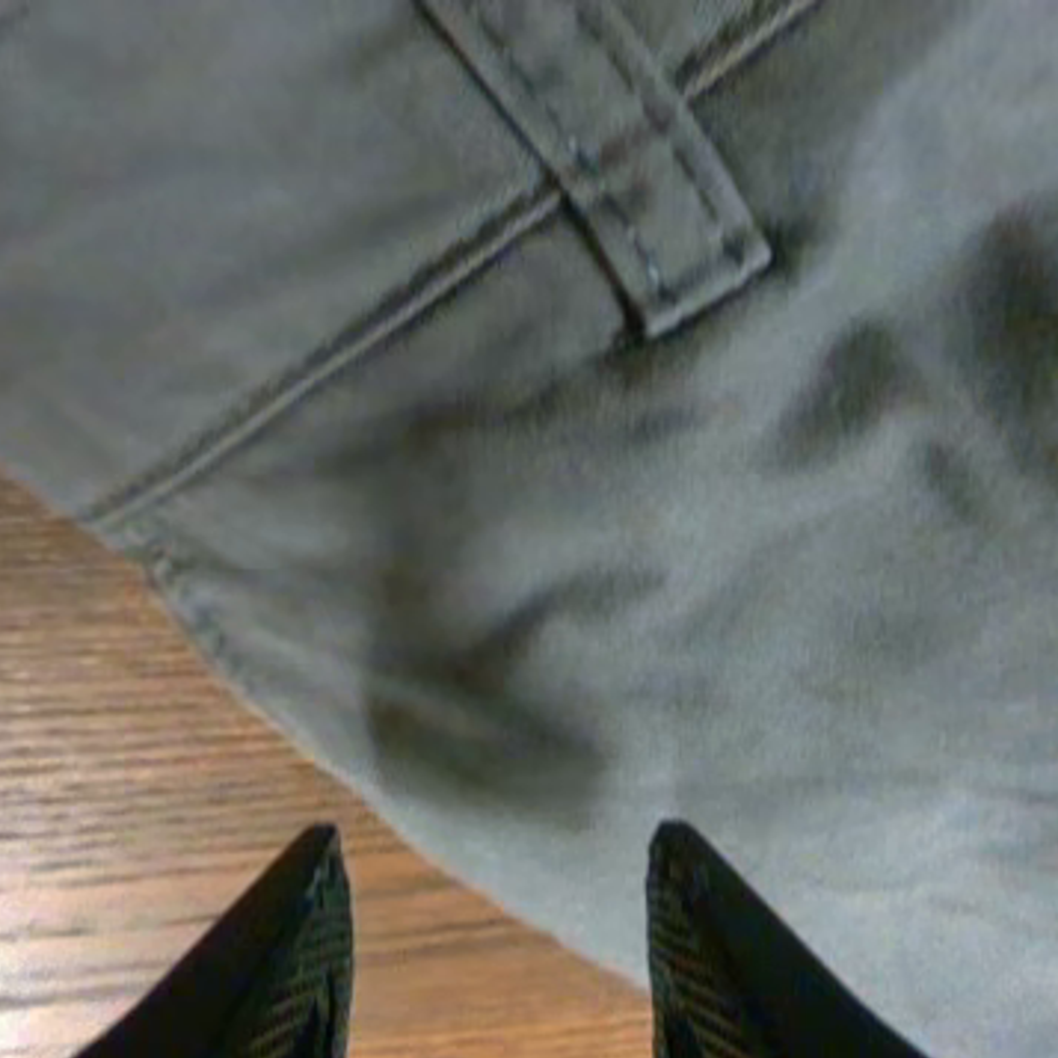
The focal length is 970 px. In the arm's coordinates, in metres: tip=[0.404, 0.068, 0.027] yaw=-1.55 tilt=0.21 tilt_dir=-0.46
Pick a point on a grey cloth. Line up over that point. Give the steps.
Grey cloth: pixel (890, 549)
Spot straight below the gripper: (472, 709)
Error right in the picture ≈ 0.058 m
Error up in the picture ≈ 0.021 m
Picture right, in the arm's axes = (cos(yaw), sin(yaw)) = (cos(-1.55), sin(-1.55)) = (0.021, -1.000)
Picture up, in the arm's axes = (-sin(yaw), cos(yaw)) = (1.000, 0.021)
Move = error right × picture right + error up × picture up = 0.058 × (0.021, -1.000) + 0.021 × (1.000, 0.021) = (0.022, -0.058) m
Target = tip + move = (0.404, 0.068) + (0.022, -0.058) = (0.426, 0.010) m
Length of the move = √(0.022² + (-0.058)²) = 0.062 m
Lined up before moving (within 0.02 m)? 0.062 ≥ 0.02, so no
